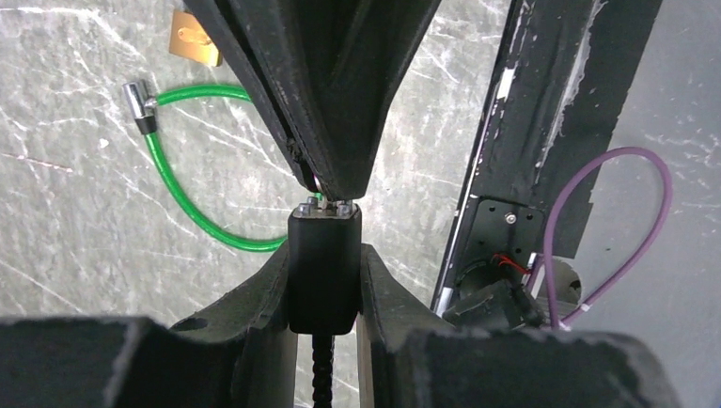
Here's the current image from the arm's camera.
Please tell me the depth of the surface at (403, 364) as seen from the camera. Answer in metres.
Around 0.044m.
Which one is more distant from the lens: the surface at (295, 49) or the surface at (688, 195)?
My answer is the surface at (688, 195).
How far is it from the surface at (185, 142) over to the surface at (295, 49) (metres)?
Around 0.443m.
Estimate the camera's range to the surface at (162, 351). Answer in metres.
Around 0.042m.
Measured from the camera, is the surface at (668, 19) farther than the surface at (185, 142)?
no
